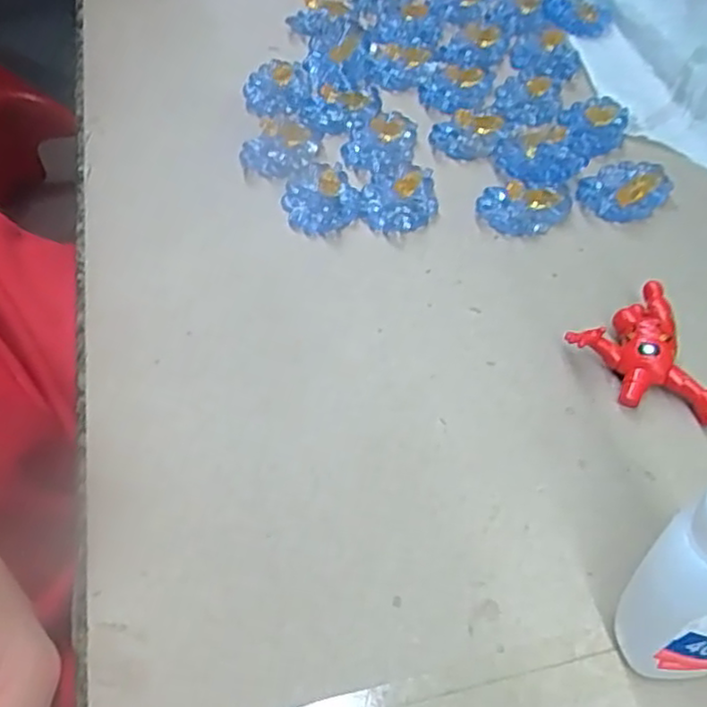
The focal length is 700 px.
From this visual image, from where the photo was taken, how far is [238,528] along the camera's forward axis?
0.210 meters

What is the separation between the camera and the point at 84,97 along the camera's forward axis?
1.133 feet

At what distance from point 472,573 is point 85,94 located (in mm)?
293

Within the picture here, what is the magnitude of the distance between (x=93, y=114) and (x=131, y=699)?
0.263 meters

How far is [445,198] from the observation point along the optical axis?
0.297 metres

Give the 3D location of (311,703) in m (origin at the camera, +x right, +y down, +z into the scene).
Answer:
(-0.011, 0.090, 0.182)

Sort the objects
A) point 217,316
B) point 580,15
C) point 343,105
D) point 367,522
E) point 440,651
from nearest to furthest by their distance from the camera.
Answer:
point 440,651, point 367,522, point 217,316, point 343,105, point 580,15

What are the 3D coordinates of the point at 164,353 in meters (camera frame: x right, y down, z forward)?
(-0.067, 0.000, 0.250)

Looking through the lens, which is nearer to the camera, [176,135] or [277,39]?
[176,135]

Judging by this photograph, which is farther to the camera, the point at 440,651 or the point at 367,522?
the point at 367,522

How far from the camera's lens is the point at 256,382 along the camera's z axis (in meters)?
0.242

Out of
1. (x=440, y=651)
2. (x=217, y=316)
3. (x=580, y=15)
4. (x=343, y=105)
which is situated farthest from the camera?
(x=580, y=15)

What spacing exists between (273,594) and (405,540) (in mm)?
41

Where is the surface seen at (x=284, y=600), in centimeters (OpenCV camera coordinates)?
(-2.0, 7.0, 19.9)

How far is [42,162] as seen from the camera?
1.316 meters

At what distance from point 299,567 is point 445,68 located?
24.0 cm

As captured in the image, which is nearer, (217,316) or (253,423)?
(253,423)

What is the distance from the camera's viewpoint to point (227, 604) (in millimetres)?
199

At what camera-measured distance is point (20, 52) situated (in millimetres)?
832

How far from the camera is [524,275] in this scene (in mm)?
267

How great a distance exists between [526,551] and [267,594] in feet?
0.249

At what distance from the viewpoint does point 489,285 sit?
265 mm

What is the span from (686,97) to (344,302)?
0.625ft
